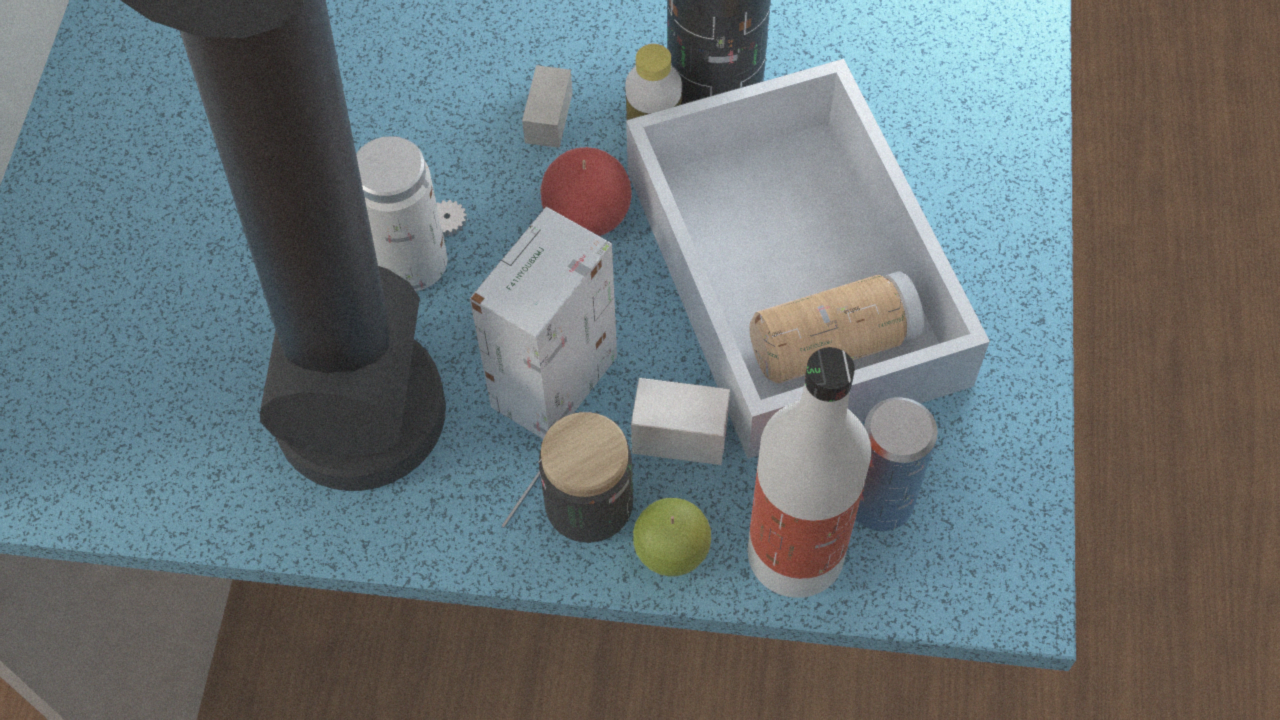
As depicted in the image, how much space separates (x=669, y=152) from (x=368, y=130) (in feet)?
0.913

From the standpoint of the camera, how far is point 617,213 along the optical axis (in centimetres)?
139.5

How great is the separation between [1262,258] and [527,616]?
1240 millimetres

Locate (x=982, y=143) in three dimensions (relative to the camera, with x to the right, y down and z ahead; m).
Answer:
(0.308, -0.195, 1.480)

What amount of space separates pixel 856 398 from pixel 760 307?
0.455 ft

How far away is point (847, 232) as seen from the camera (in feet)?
4.698

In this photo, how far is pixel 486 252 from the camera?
1.430 m

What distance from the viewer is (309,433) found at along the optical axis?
1.256 m

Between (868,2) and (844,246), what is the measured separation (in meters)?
0.279

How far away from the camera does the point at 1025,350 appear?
1.377 m

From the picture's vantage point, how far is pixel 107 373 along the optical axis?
137.6 cm

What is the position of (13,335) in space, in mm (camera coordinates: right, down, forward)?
(-531, -21, 1394)

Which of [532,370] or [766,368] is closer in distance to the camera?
[532,370]

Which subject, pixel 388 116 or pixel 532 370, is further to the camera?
pixel 388 116

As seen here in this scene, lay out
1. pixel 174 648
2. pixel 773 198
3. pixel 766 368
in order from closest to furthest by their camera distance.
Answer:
pixel 766 368 → pixel 773 198 → pixel 174 648

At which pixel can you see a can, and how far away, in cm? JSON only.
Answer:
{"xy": [895, 462], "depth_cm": 118.6}

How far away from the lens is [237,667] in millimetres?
2211

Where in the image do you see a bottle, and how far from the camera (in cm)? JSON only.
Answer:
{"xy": [809, 482], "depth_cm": 110.2}

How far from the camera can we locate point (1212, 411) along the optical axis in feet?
7.814
